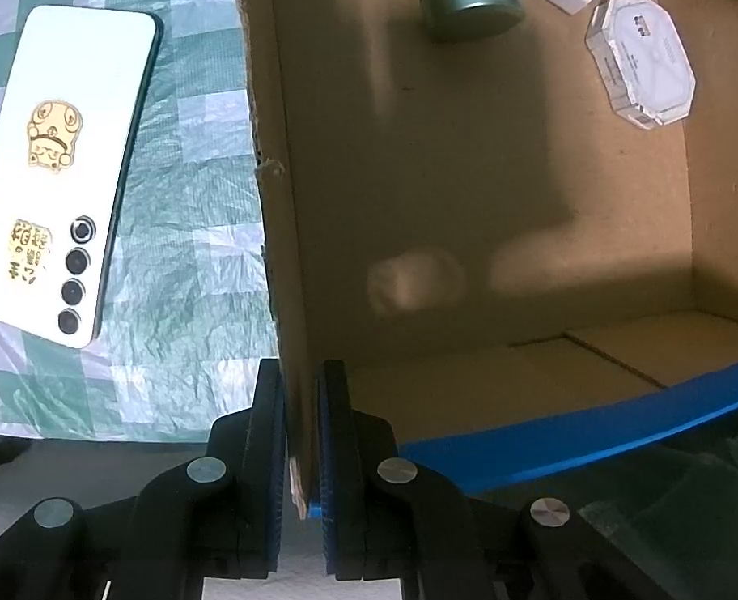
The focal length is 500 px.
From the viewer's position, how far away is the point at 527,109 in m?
0.211

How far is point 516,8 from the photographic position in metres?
0.165

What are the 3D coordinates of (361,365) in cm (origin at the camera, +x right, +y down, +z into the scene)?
(-0.3, 2.9, 22.1)

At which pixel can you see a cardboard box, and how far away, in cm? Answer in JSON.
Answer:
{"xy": [545, 218], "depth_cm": 22.1}

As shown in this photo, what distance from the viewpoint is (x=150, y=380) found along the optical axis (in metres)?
0.213

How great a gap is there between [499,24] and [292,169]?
11.0cm

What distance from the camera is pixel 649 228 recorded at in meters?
0.230

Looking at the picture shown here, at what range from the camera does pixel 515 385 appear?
177 millimetres

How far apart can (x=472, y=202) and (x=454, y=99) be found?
1.83 inches

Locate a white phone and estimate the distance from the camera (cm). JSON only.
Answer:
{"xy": [64, 169], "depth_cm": 18.6}

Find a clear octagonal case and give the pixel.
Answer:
[642, 60]

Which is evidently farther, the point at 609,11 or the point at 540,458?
the point at 609,11

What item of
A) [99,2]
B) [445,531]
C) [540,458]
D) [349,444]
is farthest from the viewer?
[99,2]

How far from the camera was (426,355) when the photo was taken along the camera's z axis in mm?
225

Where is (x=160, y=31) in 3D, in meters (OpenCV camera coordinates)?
(-0.091, -0.119, 0.185)

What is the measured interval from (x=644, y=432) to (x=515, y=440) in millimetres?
40

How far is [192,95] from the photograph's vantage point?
19.3cm

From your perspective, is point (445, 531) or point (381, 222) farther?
point (381, 222)

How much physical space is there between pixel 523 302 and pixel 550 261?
0.077 feet

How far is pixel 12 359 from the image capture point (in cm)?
20.3
